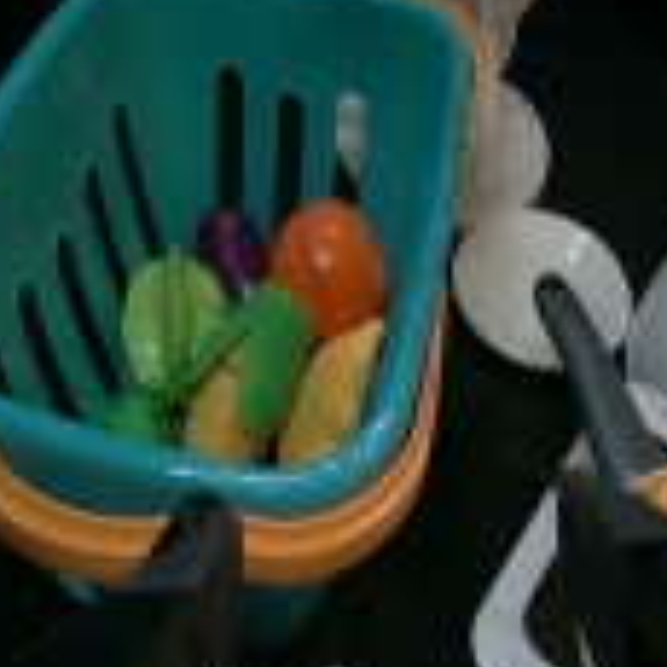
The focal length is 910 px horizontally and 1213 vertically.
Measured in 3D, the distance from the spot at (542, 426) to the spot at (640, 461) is 9 centimeters.
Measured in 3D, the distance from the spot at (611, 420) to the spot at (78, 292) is 22 centimeters.
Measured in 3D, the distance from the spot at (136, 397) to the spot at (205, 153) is 10 centimeters.
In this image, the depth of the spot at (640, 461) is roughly 34 centimeters.
